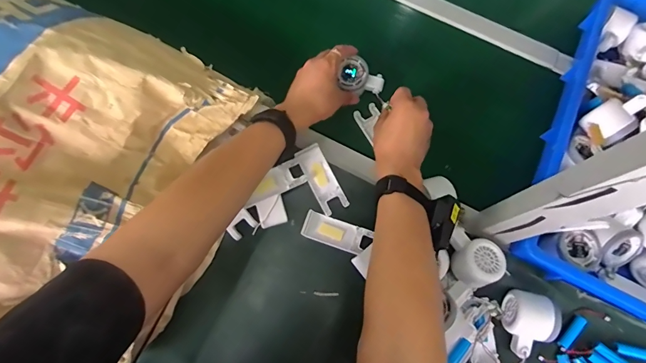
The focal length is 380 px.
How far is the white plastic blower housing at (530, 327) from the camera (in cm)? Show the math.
Endpoints: (523, 290), (523, 360)
True span ≈ 9.2 cm
Apparent span = 360 − 290 = 70 px
Distance = focal length × true span ÷ apparent span = 380 × 9.2 ÷ 70 = 49.9 cm
